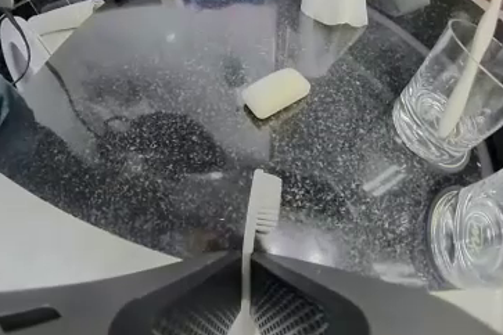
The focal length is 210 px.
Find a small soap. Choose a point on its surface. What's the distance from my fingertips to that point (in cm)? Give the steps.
Where the fingertips would meet: pixel (236, 240), depth ≈ 10.7 cm
Small soap: pixel (284, 86), depth ≈ 17.0 cm
Ahead = object depth - fingertip depth = 17.0 - 10.7 = 6.3 cm
Right of the fingertips ≈ 3.7 cm
Down from the fingertips ≈ -10.1 cm
Distance = √(ahead² + right² + down²) = √(6.3² + 3.7² + (-10.1)²) = 12.5 cm
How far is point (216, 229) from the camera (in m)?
0.133
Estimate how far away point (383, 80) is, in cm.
19.2
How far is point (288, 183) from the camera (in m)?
0.147
